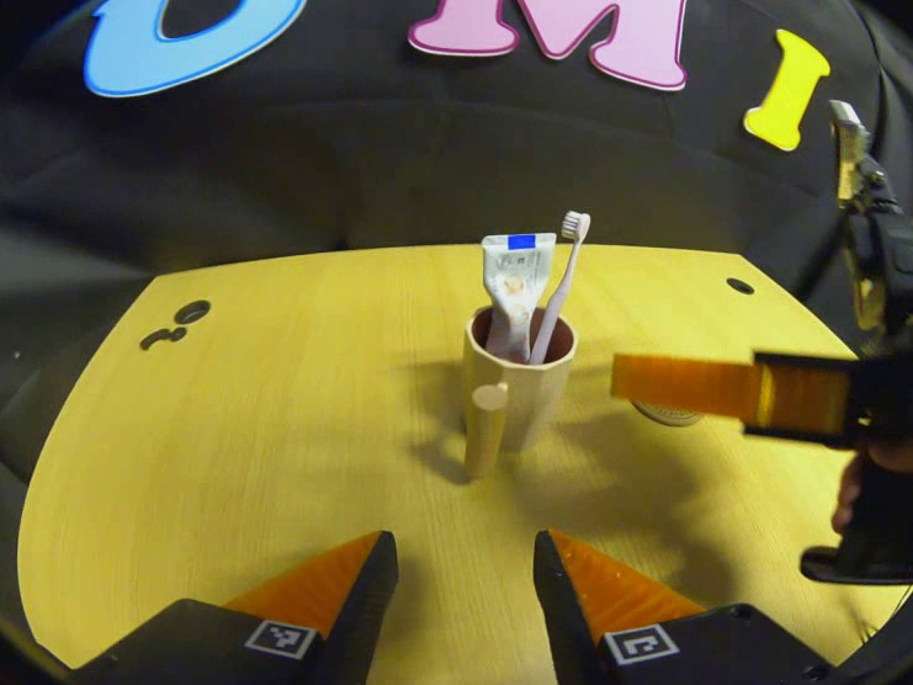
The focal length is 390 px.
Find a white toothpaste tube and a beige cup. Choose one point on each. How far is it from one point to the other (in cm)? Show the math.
White toothpaste tube: pixel (515, 251), depth ≈ 23.0 cm
Beige cup: pixel (537, 381), depth ≈ 25.1 cm
Offset across the image ≈ 9.2 cm
Depth offset = 25.1 − 23.0 = 2.1 cm
Distance = √(offset across the image² + depth offset²) = √(9.2² + 2.1²) = 9.4 cm
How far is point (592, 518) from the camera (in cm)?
26.6
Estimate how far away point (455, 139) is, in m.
0.41
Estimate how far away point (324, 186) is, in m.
0.43
